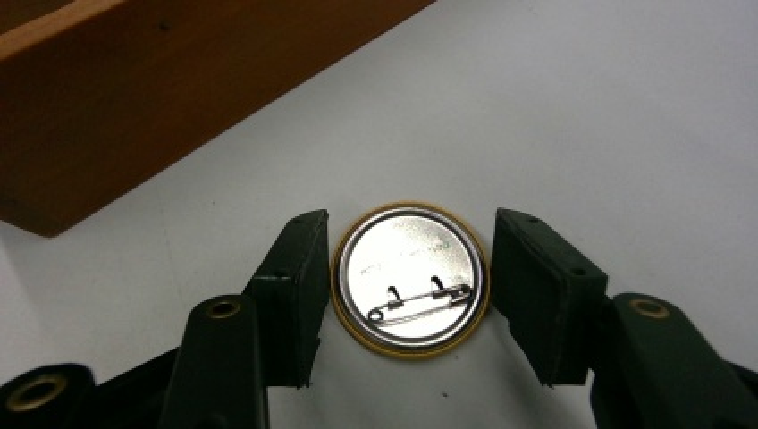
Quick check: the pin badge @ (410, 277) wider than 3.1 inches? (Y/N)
N.
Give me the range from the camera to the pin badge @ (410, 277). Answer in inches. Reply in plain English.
The distance from the camera to the pin badge @ (410, 277) is 3.6 inches.
